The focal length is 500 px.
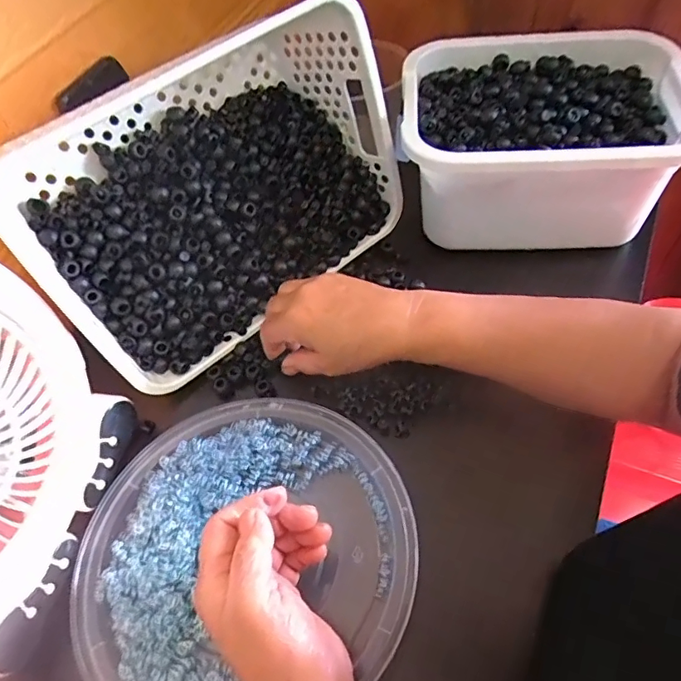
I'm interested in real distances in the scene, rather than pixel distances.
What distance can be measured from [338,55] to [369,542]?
0.404 metres

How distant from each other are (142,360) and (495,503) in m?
0.329

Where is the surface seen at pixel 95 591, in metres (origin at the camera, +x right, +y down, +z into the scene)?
(-0.168, 0.174, 0.349)

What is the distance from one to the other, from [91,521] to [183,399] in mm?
117

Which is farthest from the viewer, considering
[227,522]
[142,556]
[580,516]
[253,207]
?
[253,207]

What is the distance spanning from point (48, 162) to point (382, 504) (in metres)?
0.371

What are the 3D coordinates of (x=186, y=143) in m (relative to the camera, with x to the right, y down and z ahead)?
(-0.131, -0.168, 0.454)

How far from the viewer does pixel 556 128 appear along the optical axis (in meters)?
0.433

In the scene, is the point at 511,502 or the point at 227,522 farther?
the point at 511,502

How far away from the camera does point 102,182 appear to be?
0.445 m

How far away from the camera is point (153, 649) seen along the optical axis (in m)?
0.323

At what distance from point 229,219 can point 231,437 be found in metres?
0.189

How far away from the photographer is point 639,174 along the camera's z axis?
0.394 m

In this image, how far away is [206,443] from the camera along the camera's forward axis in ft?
1.325

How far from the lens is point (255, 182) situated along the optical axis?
478mm

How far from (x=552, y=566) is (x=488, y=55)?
1.587 ft

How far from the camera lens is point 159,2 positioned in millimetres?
536

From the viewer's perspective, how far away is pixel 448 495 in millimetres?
433

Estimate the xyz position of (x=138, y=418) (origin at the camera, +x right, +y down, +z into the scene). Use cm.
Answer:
(-16.6, 6.5, 42.4)

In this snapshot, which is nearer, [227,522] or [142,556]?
[227,522]

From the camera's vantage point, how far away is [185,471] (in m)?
0.391

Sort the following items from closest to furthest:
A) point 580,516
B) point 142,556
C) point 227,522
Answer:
point 227,522, point 142,556, point 580,516

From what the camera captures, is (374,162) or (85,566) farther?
(374,162)
